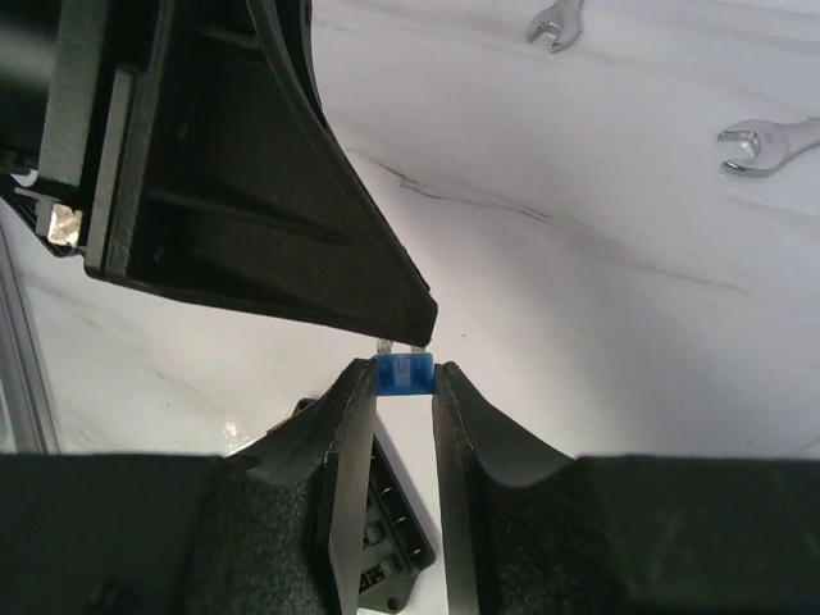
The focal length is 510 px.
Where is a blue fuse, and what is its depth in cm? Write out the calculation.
Position in the image: (402, 374)
Opposite edges: (404, 354), (405, 395)
Apparent span = √((405 − 404)² + (395 − 354)²) = 41 px
Actual span ≈ 1.2 cm
Depth = focal length × actual span / apparent span = 510 × 1.2 / 41 = 14.9 cm
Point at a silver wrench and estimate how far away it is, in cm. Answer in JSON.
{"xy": [775, 144], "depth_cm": 26.2}
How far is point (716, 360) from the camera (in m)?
0.240
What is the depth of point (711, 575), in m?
0.030
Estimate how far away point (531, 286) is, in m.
0.273
